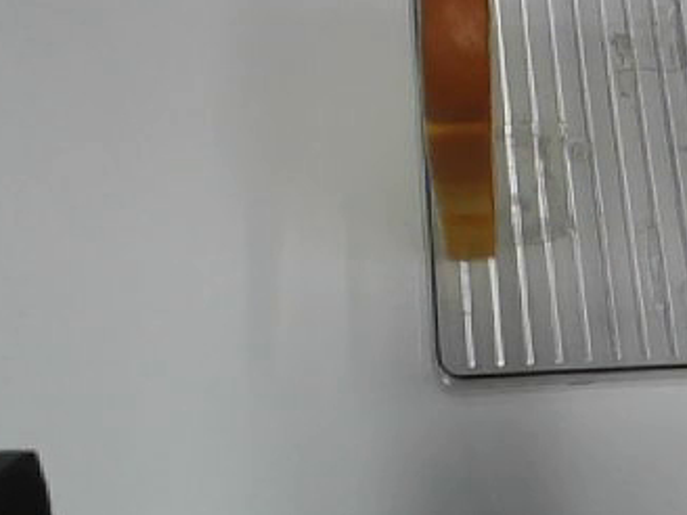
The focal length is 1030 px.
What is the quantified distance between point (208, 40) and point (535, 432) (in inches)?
8.03

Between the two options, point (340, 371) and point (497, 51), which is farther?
point (497, 51)

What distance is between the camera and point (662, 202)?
1.316 ft

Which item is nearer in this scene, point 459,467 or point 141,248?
point 459,467

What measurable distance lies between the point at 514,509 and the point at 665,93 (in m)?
0.18

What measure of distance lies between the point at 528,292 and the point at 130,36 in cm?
19.1

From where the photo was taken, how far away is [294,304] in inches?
15.41

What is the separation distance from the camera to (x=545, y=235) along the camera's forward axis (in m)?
0.40

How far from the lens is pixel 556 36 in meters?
0.42

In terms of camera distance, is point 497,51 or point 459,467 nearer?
point 459,467

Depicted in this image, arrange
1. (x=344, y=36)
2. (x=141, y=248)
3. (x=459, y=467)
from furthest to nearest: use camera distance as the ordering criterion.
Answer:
(x=344, y=36), (x=141, y=248), (x=459, y=467)

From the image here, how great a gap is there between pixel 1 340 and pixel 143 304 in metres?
0.05

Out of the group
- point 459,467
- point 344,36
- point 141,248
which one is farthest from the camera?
point 344,36

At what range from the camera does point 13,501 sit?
112mm

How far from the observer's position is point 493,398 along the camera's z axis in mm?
378

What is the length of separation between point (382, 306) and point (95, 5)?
173 millimetres

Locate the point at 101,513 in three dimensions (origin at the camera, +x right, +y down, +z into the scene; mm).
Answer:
(-83, 89, 369)

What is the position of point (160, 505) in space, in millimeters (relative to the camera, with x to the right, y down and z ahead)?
(-63, 86, 369)

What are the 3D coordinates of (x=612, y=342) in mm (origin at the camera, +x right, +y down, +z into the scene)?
(102, 32, 384)

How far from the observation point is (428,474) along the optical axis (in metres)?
0.37

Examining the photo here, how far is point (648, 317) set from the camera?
387 mm

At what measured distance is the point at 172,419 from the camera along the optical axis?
37.9cm

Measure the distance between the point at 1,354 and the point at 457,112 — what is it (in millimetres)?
196
